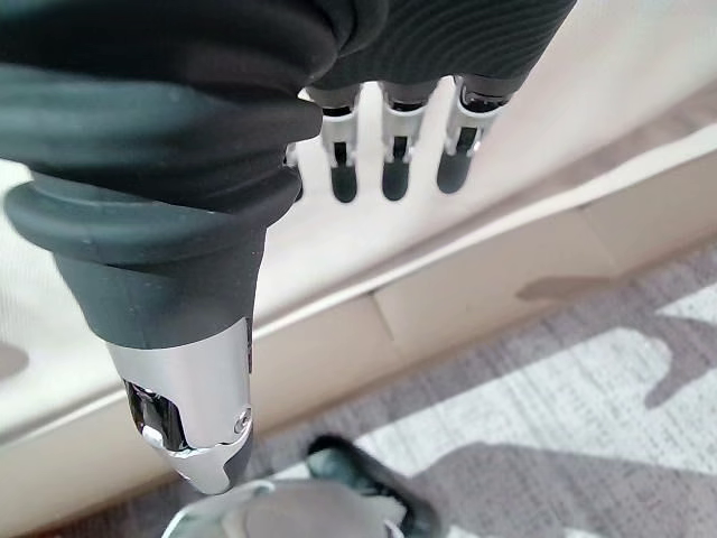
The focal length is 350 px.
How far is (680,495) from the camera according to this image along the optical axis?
1.475ft

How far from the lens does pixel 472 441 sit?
0.50 meters

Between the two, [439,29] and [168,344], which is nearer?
[168,344]

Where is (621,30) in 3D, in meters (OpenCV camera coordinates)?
(0.197, -0.182, 0.248)

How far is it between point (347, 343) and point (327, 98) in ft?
0.81

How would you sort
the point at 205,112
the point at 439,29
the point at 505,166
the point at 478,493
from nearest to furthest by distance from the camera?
the point at 205,112 < the point at 439,29 < the point at 505,166 < the point at 478,493

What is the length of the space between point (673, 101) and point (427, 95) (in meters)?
0.31

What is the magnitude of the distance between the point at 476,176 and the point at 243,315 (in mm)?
260

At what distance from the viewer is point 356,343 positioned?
1.095ft

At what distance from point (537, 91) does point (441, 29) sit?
21.4 centimetres

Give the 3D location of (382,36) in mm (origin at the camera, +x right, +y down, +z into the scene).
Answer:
(10, -62, 88)

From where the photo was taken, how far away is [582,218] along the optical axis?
345 mm

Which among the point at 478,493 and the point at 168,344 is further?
the point at 478,493

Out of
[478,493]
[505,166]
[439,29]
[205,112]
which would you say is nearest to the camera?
[205,112]

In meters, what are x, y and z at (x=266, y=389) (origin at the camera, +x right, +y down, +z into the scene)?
(-0.073, 0.097, 0.331)

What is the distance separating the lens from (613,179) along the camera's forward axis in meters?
0.34

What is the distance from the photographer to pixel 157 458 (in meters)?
0.33

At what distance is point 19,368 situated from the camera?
0.892 feet

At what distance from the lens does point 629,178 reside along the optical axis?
0.34 m

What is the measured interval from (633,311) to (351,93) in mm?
622

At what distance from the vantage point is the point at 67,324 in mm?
260

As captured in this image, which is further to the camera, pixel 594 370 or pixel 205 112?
pixel 594 370

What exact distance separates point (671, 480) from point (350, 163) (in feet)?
2.00
